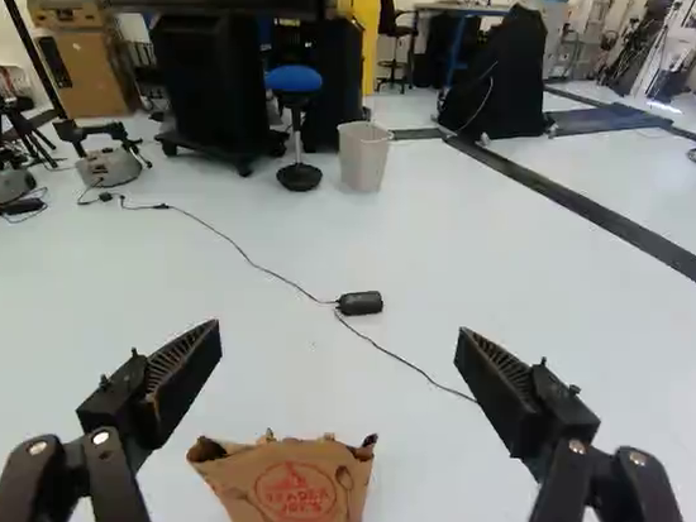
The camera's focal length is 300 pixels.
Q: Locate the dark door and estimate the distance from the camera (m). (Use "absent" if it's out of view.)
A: absent
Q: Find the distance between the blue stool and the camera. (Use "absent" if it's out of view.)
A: The distance from the camera to the blue stool is 1.52 m.
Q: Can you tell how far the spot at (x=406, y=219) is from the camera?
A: The spot at (x=406, y=219) sits 1.87 m from the camera.
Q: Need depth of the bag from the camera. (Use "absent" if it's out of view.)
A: The distance between the lens and the bag is 0.65 m.
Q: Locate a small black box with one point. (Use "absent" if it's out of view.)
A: (x=360, y=305)
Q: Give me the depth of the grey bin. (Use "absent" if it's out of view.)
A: The camera depth at the grey bin is 1.91 m.
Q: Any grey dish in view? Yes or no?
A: No
